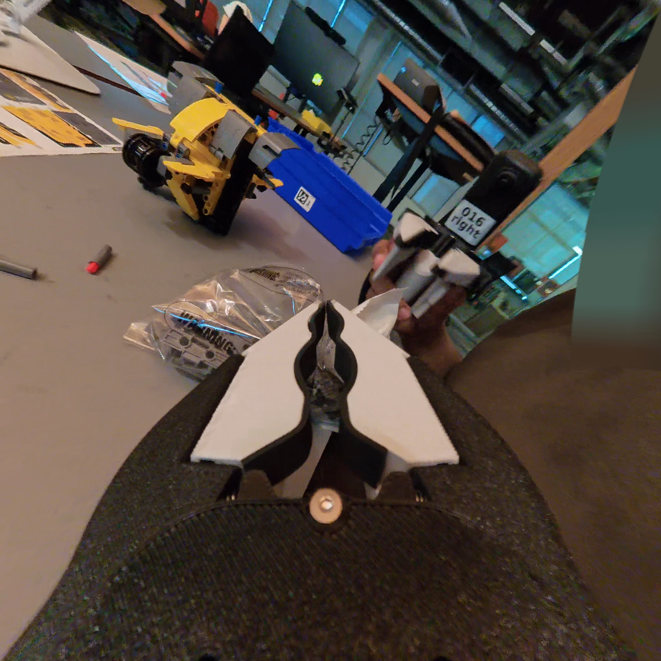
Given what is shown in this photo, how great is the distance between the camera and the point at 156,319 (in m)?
0.165

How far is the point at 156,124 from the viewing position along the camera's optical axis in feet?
1.466

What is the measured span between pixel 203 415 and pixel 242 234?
1.130 ft

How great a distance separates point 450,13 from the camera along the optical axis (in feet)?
12.457

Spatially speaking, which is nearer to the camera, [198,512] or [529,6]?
[198,512]

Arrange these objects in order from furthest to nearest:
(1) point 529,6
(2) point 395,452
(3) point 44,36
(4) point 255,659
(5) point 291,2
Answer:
1. (5) point 291,2
2. (1) point 529,6
3. (3) point 44,36
4. (2) point 395,452
5. (4) point 255,659

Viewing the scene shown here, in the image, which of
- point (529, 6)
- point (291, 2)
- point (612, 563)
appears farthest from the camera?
point (291, 2)

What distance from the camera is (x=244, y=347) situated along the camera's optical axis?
0.157 meters

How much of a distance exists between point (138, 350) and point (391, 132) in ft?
7.398

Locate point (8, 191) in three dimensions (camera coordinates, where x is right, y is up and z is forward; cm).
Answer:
(-23.0, 9.9, 19.8)

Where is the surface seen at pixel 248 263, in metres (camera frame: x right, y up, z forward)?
(-0.098, 0.079, 0.331)

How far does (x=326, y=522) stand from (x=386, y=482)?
0.016 meters

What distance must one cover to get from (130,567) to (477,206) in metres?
0.324

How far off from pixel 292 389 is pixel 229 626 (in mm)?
50

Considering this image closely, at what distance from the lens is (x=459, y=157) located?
4.911ft

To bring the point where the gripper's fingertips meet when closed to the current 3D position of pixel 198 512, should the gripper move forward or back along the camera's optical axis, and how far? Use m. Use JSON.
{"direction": "back", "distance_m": 0.101}

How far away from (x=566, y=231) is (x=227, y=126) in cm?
641.0

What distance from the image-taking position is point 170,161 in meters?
0.222

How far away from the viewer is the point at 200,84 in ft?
0.819

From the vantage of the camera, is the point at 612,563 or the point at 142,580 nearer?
the point at 142,580

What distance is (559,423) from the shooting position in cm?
18.1

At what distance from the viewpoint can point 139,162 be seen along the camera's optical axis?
8.51 inches

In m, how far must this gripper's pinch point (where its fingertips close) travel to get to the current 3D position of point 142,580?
0.125

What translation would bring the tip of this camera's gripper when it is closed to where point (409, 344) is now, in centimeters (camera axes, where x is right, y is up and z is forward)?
(9.9, -3.1, 19.3)

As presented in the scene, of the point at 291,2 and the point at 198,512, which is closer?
the point at 198,512

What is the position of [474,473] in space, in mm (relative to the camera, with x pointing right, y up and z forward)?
(32, -32, 61)

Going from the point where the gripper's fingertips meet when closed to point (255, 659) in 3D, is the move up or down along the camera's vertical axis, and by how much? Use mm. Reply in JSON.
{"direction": "down", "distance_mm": 58}
